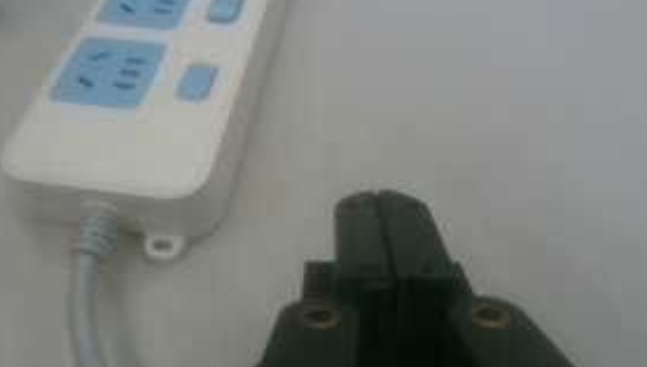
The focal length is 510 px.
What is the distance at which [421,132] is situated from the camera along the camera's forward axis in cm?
20.9

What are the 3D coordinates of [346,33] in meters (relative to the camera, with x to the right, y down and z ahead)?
(0.011, -0.071, 0.243)

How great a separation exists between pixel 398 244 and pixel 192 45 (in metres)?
0.139

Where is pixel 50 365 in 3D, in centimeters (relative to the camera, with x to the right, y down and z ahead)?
(-8.5, 5.7, 15.6)

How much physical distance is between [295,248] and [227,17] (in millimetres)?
95

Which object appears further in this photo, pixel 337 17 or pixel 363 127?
pixel 337 17

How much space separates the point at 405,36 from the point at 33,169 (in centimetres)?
16.7

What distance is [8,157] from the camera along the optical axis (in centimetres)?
16.6

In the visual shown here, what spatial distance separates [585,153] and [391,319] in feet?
0.522

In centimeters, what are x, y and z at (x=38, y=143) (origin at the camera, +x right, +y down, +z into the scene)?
(-9.4, -1.3, 16.9)

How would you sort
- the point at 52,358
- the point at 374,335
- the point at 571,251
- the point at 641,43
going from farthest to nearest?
the point at 641,43
the point at 571,251
the point at 52,358
the point at 374,335

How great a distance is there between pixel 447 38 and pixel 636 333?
0.485 feet

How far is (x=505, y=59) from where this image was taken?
0.765 ft

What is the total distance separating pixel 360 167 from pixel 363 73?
5.2cm

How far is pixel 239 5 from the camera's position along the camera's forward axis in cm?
20.8

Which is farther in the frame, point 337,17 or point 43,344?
point 337,17

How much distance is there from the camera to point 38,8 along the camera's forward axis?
0.832 feet

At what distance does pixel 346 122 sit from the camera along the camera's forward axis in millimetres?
212

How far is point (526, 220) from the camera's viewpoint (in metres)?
0.186

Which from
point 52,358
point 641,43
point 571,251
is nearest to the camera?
point 52,358

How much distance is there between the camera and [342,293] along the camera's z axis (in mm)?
81

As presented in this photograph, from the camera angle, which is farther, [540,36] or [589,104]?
[540,36]

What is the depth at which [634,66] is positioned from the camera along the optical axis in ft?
0.756
